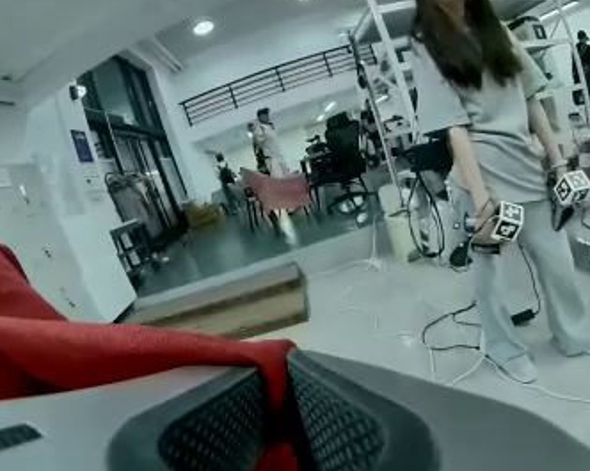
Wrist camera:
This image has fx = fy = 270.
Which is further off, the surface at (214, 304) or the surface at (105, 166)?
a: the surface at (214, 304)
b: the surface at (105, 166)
b: the surface at (105, 166)
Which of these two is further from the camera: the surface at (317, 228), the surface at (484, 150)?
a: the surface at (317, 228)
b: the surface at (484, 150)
a: the surface at (317, 228)
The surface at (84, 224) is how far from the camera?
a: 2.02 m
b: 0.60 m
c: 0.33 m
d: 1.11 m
a: 2.02 m
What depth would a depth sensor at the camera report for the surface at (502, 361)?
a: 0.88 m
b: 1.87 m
a: 0.88 m
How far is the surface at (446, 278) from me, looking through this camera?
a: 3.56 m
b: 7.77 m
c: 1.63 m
c: 1.63 m
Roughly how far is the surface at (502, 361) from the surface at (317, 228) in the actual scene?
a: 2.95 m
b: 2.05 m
b: 2.05 m
